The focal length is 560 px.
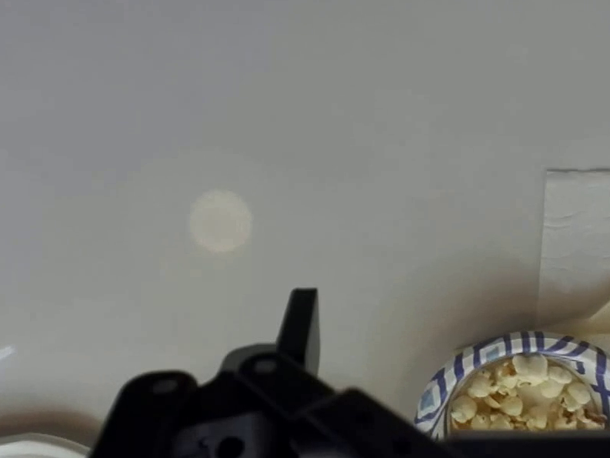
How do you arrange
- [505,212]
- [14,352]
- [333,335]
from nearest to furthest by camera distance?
[505,212] < [333,335] < [14,352]

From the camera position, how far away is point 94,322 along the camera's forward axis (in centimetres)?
42.7

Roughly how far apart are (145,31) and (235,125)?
82mm

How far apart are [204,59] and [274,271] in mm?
146

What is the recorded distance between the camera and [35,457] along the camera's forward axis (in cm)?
44.2

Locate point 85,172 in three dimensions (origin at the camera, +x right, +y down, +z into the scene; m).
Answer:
(-0.149, -0.039, 0.406)

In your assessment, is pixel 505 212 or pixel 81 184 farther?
pixel 81 184

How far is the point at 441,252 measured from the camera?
0.366 metres

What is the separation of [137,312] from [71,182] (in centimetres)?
10.1

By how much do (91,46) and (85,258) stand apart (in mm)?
144

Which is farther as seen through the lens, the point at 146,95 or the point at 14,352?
the point at 14,352

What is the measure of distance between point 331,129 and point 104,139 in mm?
155

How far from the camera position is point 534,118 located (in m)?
0.341

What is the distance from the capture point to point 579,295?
0.351 m

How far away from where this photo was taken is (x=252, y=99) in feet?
1.227

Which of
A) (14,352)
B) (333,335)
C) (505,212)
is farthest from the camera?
(14,352)

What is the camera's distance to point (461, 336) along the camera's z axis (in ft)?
1.222

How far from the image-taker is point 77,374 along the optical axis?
0.437 meters

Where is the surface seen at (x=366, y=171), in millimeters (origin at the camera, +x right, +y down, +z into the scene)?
(41, -38, 367)

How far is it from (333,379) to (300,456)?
0.309 m

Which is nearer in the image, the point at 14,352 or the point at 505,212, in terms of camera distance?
the point at 505,212

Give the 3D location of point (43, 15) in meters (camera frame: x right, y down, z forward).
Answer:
(-0.169, -0.139, 0.393)

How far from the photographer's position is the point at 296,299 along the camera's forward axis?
0.146 metres
